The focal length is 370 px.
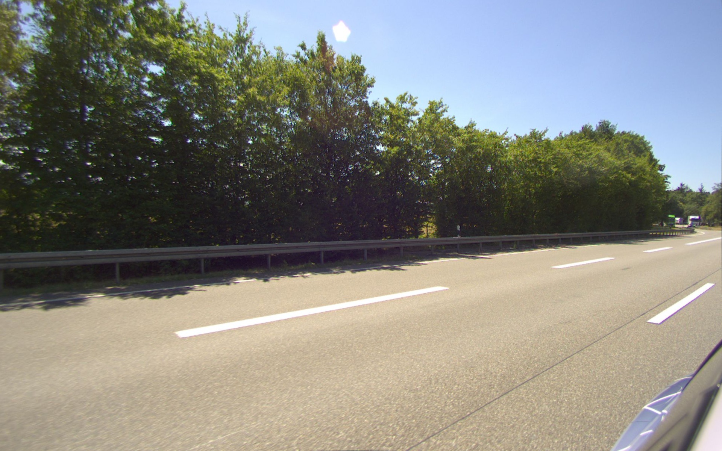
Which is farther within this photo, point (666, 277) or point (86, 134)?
point (86, 134)

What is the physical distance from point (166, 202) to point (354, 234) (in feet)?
24.9

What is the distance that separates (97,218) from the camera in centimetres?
1058

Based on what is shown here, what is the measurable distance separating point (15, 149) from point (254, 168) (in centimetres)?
662

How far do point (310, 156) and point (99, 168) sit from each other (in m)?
8.30

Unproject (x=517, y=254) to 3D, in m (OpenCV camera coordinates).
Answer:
(7.11, 1.42, 16.43)

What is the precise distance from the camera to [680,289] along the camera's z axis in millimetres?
8132

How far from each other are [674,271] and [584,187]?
25934 millimetres

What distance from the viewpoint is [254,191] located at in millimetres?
13863

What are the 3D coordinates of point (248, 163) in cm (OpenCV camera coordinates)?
(-391, -201, 1356)

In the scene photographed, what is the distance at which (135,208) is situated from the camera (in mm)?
10994

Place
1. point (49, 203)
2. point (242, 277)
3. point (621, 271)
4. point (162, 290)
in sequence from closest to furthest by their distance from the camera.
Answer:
point (162, 290) → point (242, 277) → point (49, 203) → point (621, 271)

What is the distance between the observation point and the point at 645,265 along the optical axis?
12491mm

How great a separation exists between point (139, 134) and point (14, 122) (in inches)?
126

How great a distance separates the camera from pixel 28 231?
10098 millimetres

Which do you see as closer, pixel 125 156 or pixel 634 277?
pixel 634 277

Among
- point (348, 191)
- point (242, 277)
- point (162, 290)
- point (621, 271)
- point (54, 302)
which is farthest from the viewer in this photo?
point (348, 191)

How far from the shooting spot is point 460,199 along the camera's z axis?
22.3 meters

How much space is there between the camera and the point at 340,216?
16.0m

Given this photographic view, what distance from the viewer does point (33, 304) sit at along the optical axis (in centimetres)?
648

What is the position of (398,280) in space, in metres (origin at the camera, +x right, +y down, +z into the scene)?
(1.04, 1.42, 9.23)

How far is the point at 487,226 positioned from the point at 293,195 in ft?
47.8
